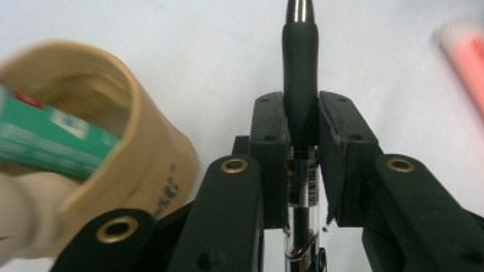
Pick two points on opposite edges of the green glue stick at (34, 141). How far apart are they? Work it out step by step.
Real size ≈ 2.2 cm
Opposite edges: (25, 164), (49, 107)
Size in pixels = √((49 − 25)² + (164 − 107)²) = 62 px
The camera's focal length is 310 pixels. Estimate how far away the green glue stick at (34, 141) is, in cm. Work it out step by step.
Distance = focal length × real size ÷ size in pixels = 310 × 2.2 ÷ 62 = 11.0 cm
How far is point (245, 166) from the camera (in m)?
0.07
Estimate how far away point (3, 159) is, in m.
0.10
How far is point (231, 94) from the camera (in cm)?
19.9
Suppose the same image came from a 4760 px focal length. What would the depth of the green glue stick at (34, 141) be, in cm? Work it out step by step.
Distance = focal length × real size ÷ size in pixels = 4760 × 2.2 ÷ 62 = 168.9 cm
